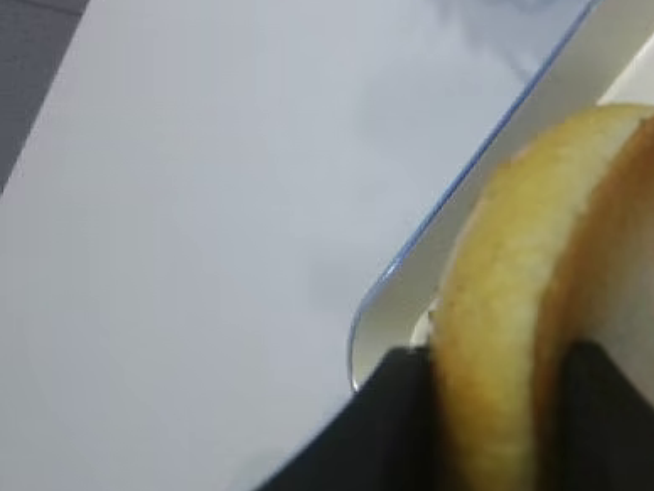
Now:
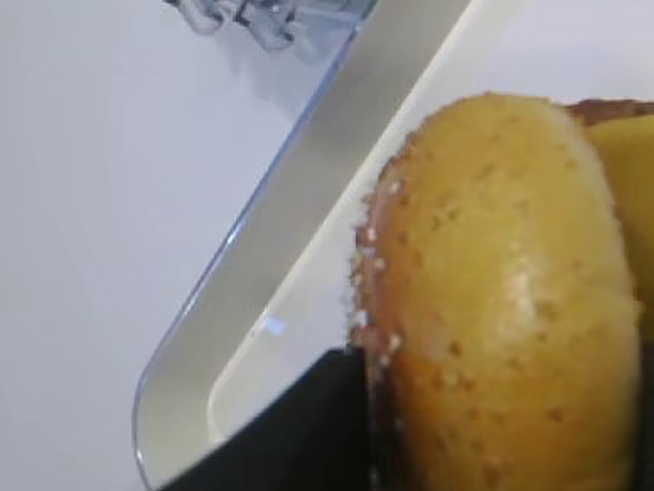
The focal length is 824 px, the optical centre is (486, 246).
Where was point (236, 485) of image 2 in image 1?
on the gripper
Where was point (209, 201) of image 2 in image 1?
[413, 148]
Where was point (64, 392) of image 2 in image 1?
[243, 331]
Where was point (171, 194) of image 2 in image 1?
[369, 142]
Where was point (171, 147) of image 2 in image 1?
[370, 97]
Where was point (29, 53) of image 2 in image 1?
[210, 8]
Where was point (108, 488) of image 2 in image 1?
[291, 421]
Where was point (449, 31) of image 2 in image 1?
out of view
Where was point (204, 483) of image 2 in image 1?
on the gripper
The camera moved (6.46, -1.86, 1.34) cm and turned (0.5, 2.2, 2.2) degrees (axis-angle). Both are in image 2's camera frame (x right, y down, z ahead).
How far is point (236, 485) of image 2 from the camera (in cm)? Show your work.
Same point in image 1: it moves with the camera, so can't triangulate
Depth ~ 8.0 cm
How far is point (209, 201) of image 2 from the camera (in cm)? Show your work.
Same point in image 1: (413, 148)
Lens distortion: small
With the camera's turn undone = (413, 148) rotated by (-0.5, -2.2, -2.2) degrees = (377, 158)
Disparity in x = 377 - 209 = 168 px
Pixels from centre = 377 - 486 = -109 px
Depth = (focal length * move right - pixels from centre * move ahead) / disparity = (824 * 6.46 - (-109) * 1.34) / 168 = (5323.04 - (-146.06)) / 168 = 5469.1 / 168 = 32.6 cm
